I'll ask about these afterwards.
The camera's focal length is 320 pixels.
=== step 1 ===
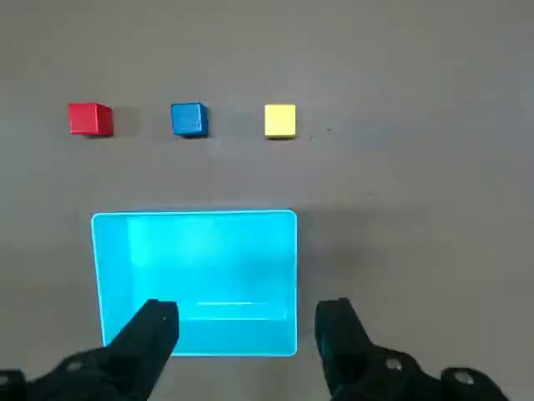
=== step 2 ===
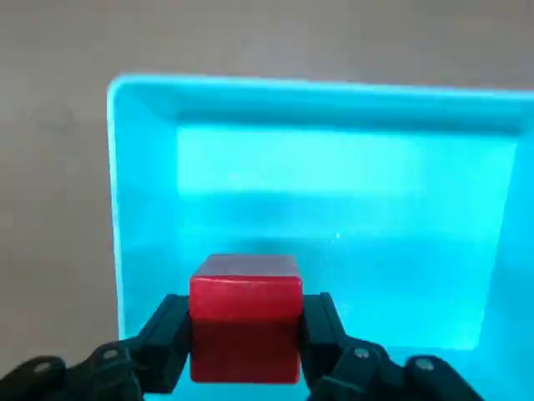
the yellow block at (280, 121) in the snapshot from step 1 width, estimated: 2.1 in.
